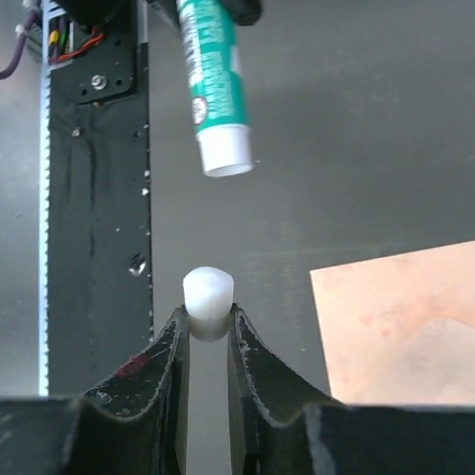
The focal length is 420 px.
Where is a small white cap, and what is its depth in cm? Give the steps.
Position in the image: (224, 144)
Edge pixels: (222, 126), (228, 175)
Span in the image = sqrt((228 - 222)**2 + (175 - 126)**2) = 49 px
Physical span ~ 1.7 cm
Depth = focal length * physical span / span in the image = 420 * 1.7 / 49 = 14.6 cm
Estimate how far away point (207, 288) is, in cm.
12.8
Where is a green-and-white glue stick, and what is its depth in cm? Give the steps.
Position in the image: (212, 53)
Edge pixels: (190, 89), (242, 82)
Span in the image = sqrt((242 - 190)**2 + (89 - 82)**2) = 52 px
Physical span ~ 1.9 cm
Depth = focal length * physical span / span in the image = 420 * 1.9 / 52 = 15.3 cm
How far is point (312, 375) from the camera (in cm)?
31.5
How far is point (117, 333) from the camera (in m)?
0.379
